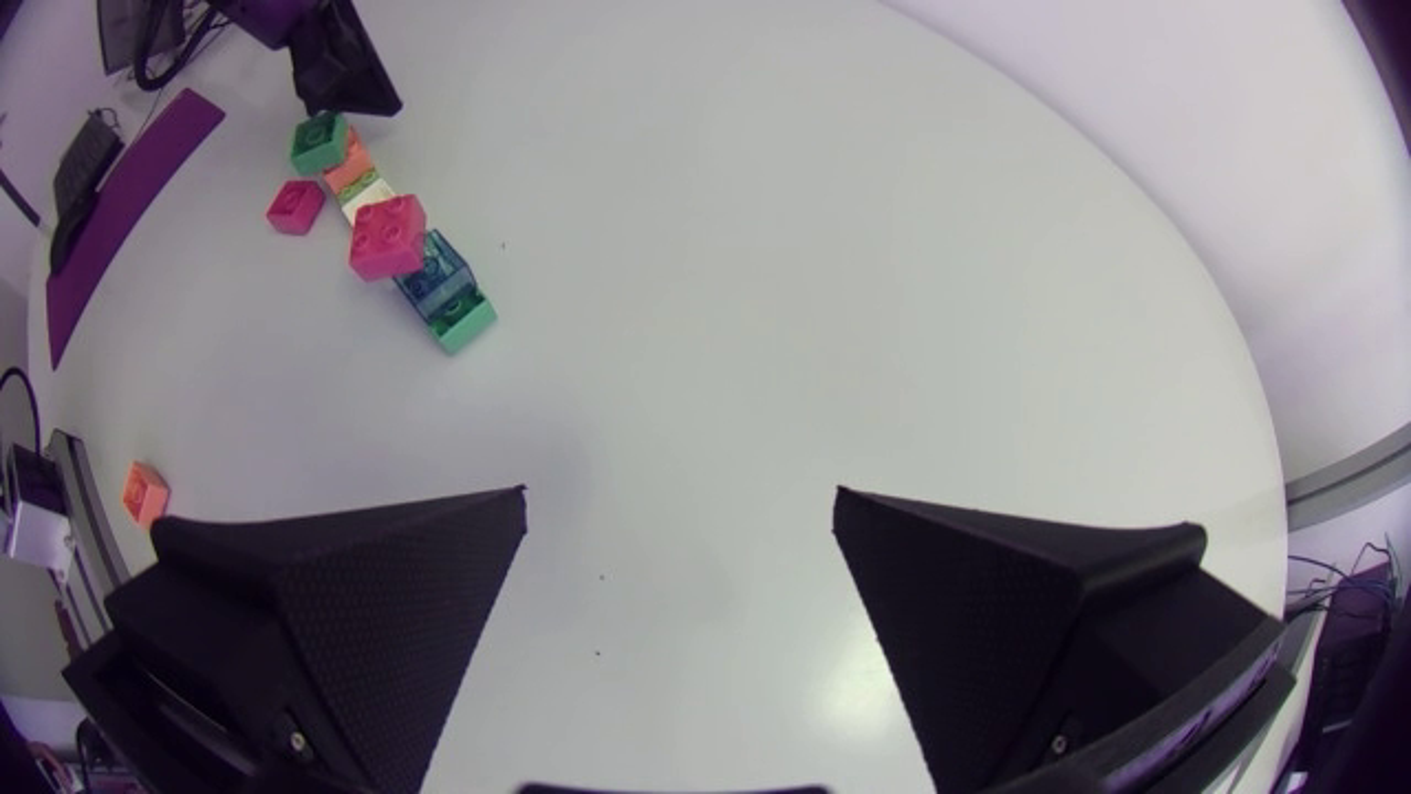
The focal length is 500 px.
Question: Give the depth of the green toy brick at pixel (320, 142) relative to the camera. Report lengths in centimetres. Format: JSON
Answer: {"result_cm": 20.9}

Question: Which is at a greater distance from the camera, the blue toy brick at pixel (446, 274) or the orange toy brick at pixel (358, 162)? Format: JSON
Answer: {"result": "orange toy brick"}

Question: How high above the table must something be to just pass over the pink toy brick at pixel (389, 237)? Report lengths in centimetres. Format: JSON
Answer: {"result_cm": 6.9}

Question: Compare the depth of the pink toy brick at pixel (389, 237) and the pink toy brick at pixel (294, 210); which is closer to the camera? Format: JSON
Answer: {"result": "pink toy brick at pixel (389, 237)"}

